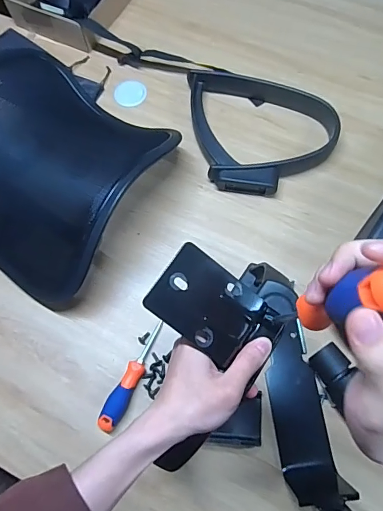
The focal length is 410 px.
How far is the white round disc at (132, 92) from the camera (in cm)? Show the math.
Endpoints: (113, 94), (147, 94)
Real size ~ 7.0 cm
Size in the image = 147 - 113 = 34 px
Distance = focal length * real size / size in the image = 410 * 7.0 / 34 = 84.4 cm
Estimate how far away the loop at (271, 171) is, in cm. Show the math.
Endpoints: (193, 130), (340, 130)
Real size ~ 28.7 cm
Size in the image = 340 - 193 = 147 px
Distance = focal length * real size / size in the image = 410 * 28.7 / 147 = 80.0 cm
